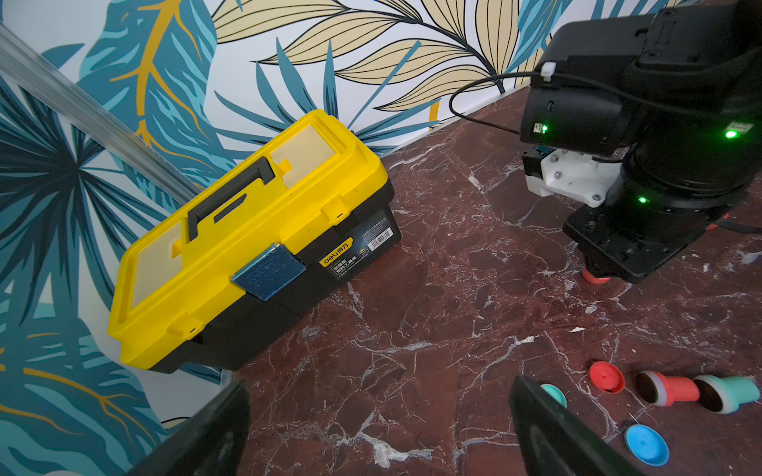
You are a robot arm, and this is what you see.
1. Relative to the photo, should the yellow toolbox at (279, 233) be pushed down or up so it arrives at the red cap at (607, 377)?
down
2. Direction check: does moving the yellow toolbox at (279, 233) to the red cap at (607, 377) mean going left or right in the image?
right
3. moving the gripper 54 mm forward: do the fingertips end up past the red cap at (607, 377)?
no
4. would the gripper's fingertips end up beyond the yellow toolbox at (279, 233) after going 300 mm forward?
yes
